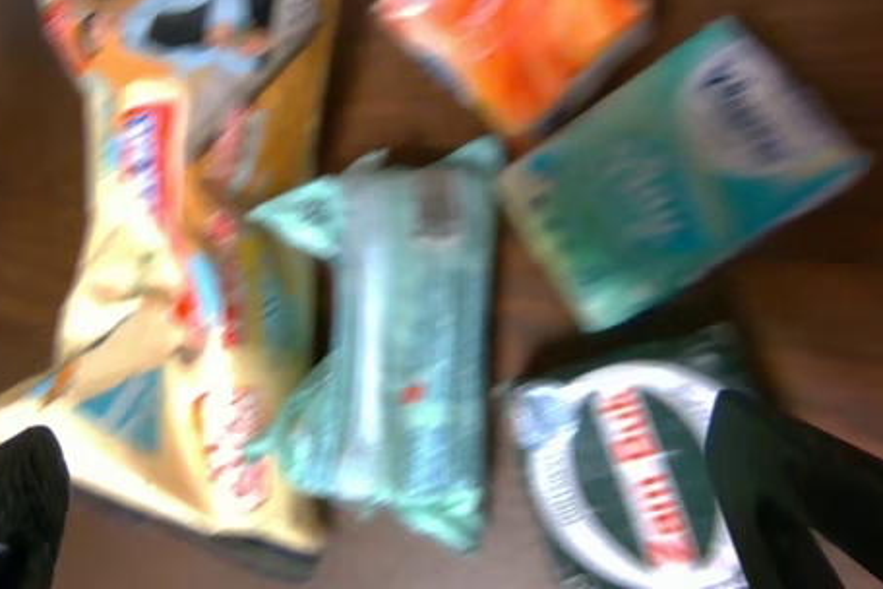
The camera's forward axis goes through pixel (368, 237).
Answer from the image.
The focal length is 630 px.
Provide the 3D position vector of the dark green pack in the camera's frame, axes x right, y down, z forward, in millimetres.
[62, 47, 162]
Where does the packet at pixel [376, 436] lie, in millimetres, relative to the point between the gripper's closed fingertips? Use camera axes x right, y down, z forward.
[3, 21, 81]
